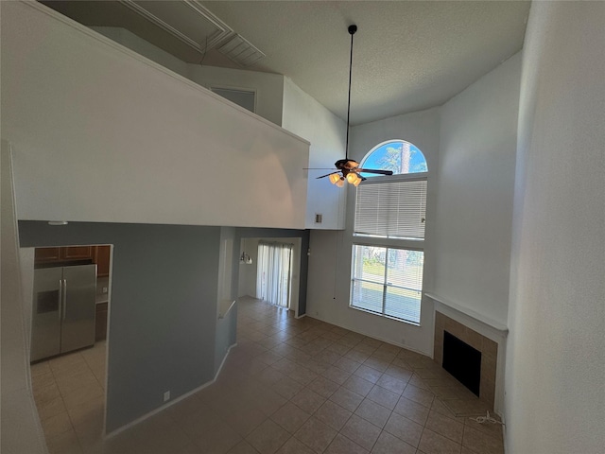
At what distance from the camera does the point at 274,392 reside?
383cm

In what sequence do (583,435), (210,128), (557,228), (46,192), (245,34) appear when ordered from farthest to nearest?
(245,34)
(210,128)
(46,192)
(557,228)
(583,435)

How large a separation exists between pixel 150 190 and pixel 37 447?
1656mm

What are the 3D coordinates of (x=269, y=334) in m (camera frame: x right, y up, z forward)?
(-0.83, -2.74, 5.88)

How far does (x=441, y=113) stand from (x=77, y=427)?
782 centimetres

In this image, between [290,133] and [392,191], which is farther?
[392,191]

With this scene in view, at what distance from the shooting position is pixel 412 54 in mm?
3623

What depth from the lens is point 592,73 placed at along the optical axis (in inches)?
33.7

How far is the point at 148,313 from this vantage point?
3234mm

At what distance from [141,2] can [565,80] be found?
4.35 metres

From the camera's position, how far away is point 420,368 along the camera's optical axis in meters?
4.63

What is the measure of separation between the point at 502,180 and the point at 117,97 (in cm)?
486

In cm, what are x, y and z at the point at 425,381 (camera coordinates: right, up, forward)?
(228, -285, 425)

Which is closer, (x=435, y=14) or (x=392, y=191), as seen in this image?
(x=435, y=14)

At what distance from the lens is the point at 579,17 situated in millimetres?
1000

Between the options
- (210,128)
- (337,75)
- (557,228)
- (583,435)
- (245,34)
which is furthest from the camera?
(337,75)

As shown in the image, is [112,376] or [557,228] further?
[112,376]

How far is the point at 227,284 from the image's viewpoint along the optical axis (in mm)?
4930

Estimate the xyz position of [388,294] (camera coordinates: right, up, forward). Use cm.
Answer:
(214, -167, 569)

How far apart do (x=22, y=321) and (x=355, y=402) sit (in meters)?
4.14

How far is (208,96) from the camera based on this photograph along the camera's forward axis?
2359 millimetres

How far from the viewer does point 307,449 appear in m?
2.89

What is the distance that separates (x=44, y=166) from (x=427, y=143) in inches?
237
